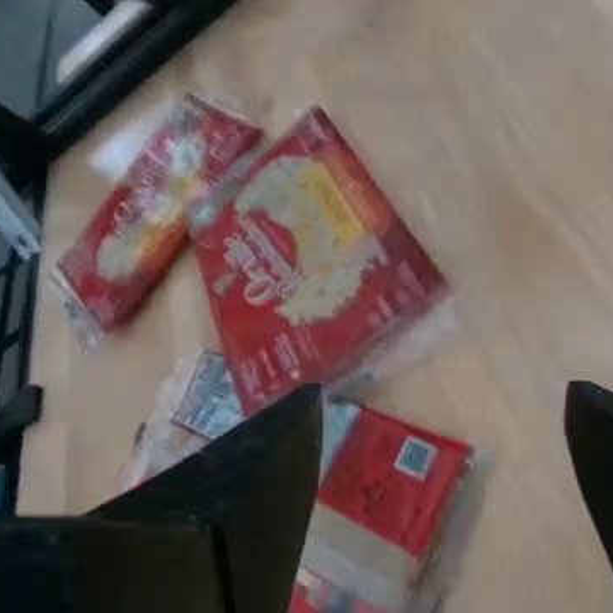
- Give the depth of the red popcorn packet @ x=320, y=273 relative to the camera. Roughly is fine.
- Approximately 26 cm.
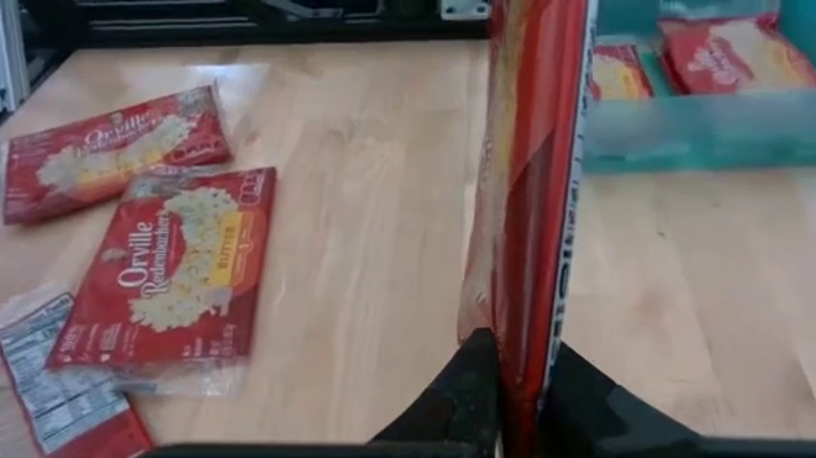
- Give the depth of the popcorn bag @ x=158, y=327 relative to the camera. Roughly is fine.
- Approximately 27 cm.
